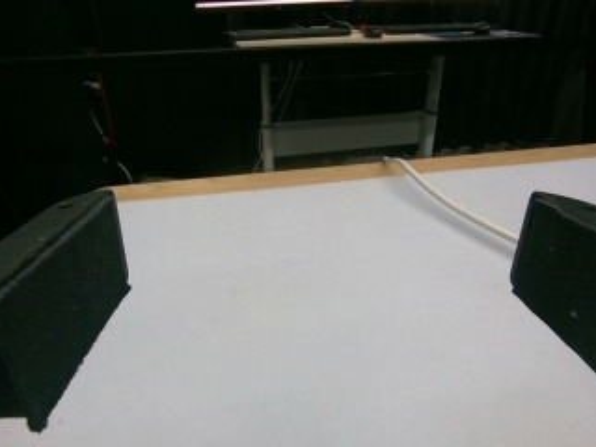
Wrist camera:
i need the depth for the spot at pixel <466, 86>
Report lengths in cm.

220.5

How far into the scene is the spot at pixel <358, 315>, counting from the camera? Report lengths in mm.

276

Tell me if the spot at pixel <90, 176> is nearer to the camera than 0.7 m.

No

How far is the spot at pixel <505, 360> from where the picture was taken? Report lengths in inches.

9.5

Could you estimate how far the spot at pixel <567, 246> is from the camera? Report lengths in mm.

80

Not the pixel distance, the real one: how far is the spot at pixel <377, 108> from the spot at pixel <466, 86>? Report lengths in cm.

51.3

